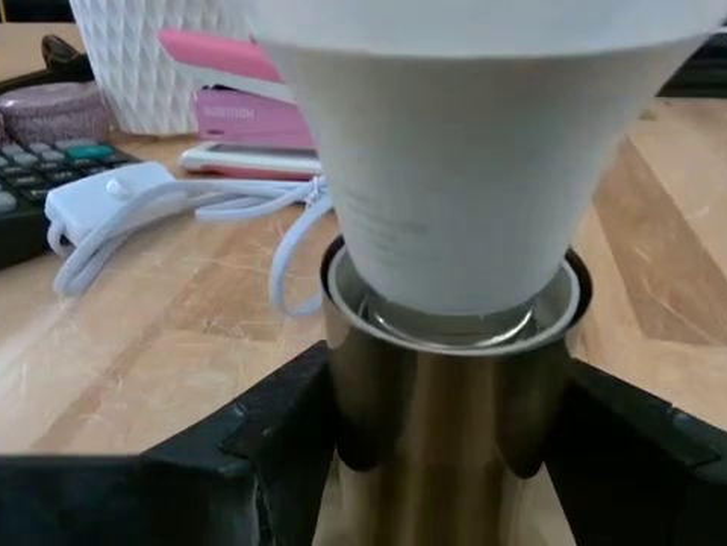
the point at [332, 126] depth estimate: 5.3 centimetres.
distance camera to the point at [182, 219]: 25.5 centimetres.
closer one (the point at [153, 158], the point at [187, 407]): The point at [187, 407].
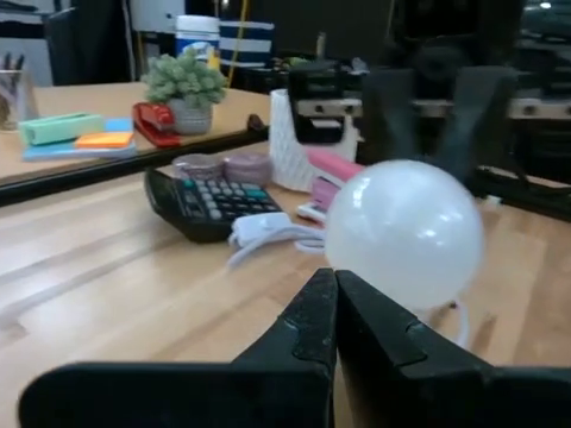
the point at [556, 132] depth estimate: 21.7 centimetres.
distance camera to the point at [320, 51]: 242.9 centimetres.
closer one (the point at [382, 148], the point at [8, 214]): The point at [382, 148].
